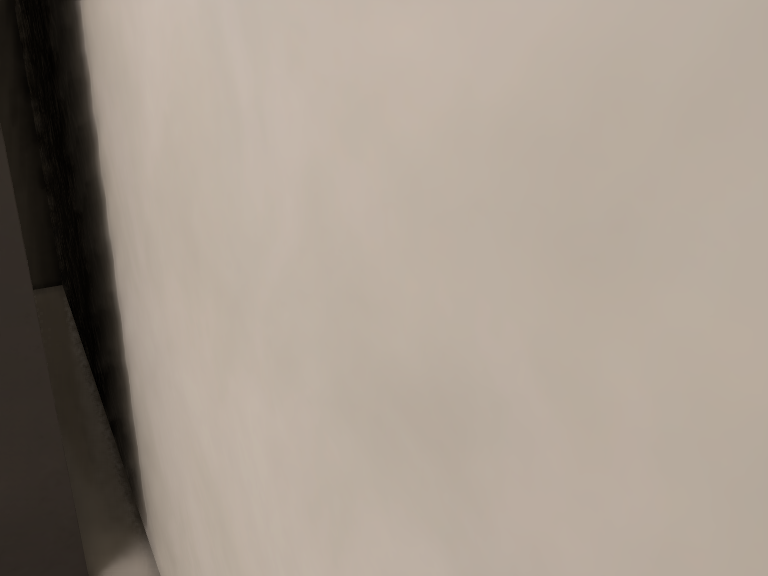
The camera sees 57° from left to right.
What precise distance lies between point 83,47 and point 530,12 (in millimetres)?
1154

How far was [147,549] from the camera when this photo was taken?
175.2 centimetres

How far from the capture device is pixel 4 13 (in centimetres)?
234.3

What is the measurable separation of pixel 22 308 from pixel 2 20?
1.528 meters

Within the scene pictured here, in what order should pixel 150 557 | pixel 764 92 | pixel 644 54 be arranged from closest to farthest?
pixel 764 92 < pixel 644 54 < pixel 150 557

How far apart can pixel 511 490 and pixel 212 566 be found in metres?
0.853

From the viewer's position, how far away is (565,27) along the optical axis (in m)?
0.248

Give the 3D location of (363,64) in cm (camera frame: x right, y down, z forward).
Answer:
(-1.1, -11.9, 37.8)

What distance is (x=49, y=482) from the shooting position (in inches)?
58.63

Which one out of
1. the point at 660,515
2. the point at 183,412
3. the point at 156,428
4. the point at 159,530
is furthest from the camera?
the point at 159,530

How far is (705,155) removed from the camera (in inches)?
8.24

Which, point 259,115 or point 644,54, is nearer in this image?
point 644,54

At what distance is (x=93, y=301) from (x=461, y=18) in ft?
5.829

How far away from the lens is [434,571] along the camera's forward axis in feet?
1.363

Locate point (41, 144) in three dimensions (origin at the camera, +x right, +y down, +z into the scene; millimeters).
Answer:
(-1182, -495, 2442)

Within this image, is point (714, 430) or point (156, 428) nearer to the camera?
point (714, 430)

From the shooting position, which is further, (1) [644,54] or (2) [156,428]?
(2) [156,428]

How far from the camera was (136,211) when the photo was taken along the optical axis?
1.060 metres

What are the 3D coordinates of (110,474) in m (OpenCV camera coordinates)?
(-0.759, 0.518, 1.964)

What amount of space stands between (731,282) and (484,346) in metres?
0.134

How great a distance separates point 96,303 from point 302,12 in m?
1.562

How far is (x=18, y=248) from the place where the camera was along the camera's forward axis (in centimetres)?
124.3

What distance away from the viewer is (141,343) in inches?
49.75
